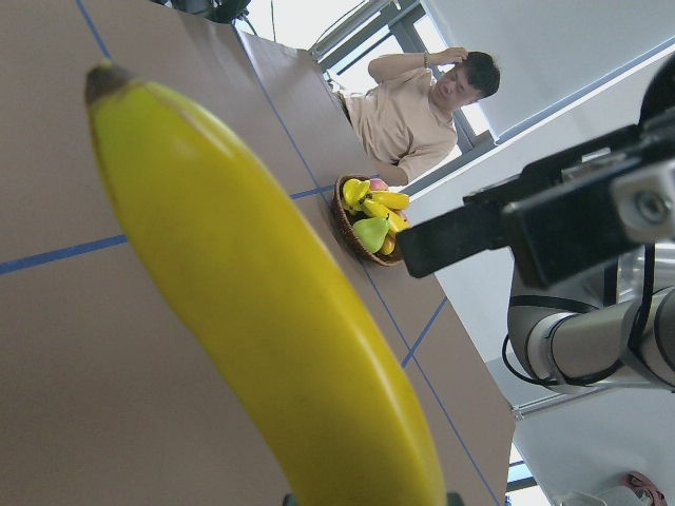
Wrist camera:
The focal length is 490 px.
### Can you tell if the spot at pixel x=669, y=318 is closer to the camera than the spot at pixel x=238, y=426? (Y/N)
Y

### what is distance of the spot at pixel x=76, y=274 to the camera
Somewhere near 498 mm.

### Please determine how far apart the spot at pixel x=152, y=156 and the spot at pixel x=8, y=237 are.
It's about 448 mm.

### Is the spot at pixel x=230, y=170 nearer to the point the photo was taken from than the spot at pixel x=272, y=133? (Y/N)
Y

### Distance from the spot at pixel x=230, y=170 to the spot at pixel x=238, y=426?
My estimate is 535 mm.

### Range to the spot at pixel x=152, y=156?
Estimated at 102 mm.

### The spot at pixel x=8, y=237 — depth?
The spot at pixel x=8, y=237 sits about 459 mm away.

